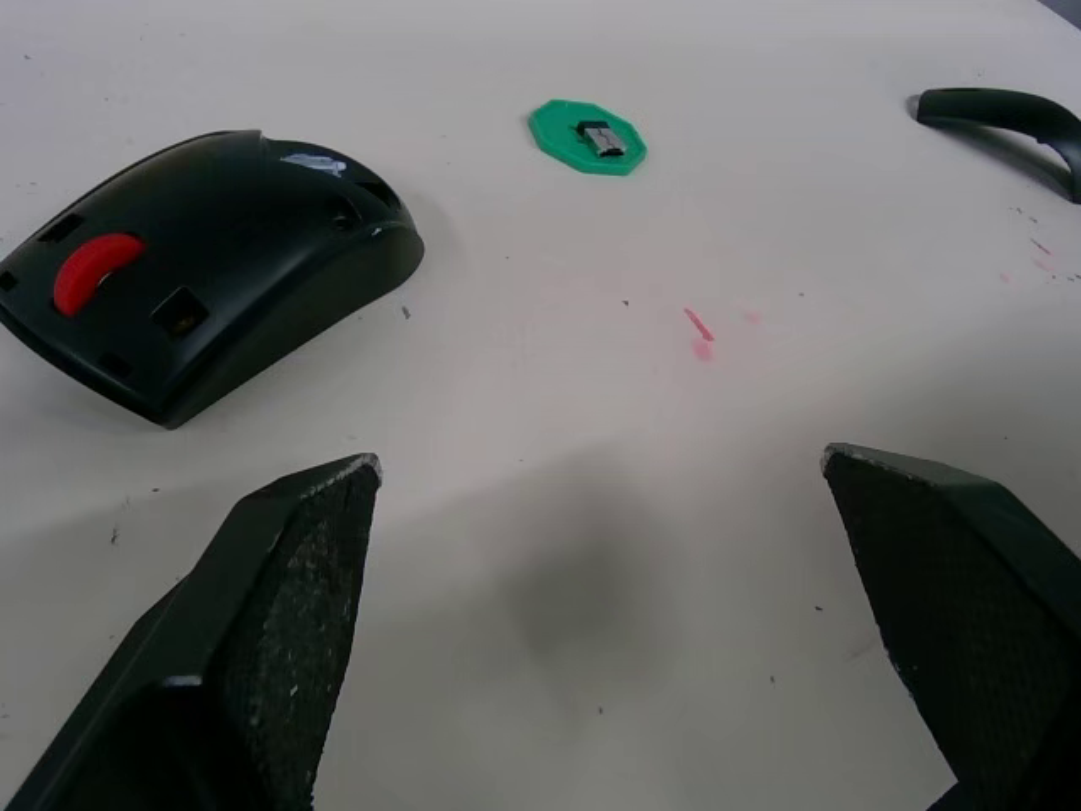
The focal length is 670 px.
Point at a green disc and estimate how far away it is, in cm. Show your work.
Location: (580, 134)
Edge pixels: (536, 110), (638, 164)
Size in the image = sqrt((638 - 536)**2 + (164 - 110)**2) = 115 px
Physical size ~ 4.4 cm
Distance = focal length * physical size / size in the image = 670 * 4.4 / 115 = 25.6 cm
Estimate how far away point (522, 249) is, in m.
0.203
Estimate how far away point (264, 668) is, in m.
0.062
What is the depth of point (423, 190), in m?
0.207
